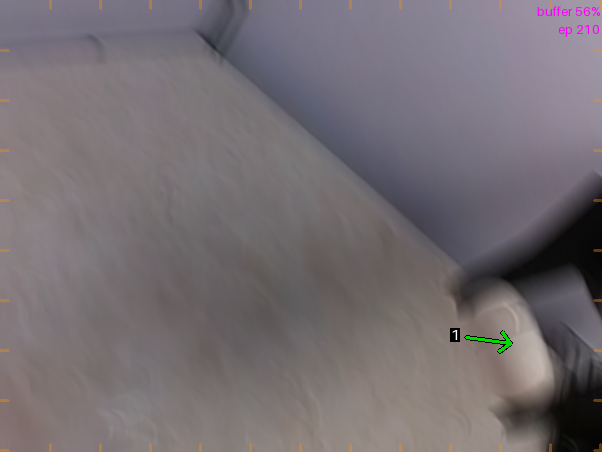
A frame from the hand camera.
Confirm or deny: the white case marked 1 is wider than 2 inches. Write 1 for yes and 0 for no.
0
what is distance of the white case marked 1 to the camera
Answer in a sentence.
Its depth is about 7.4 inches.
